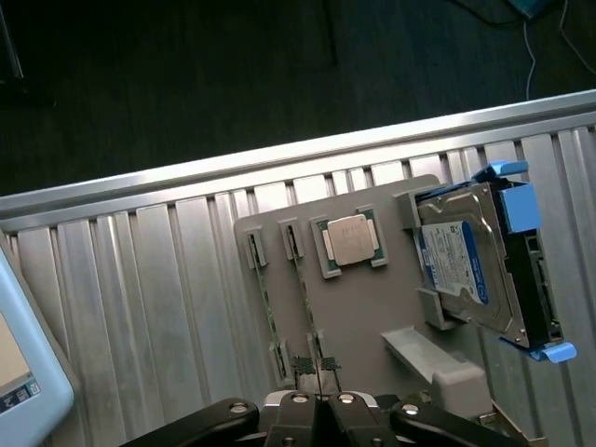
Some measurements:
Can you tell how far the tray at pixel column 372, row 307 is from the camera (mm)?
357 millimeters
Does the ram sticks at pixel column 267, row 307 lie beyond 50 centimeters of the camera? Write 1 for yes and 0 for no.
0
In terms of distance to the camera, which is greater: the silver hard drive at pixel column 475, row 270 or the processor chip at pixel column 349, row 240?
the processor chip
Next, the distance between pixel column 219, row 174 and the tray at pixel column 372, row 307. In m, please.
0.201 meters
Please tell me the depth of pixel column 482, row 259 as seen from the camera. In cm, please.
23.7 centimeters
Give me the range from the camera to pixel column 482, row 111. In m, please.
0.378 meters
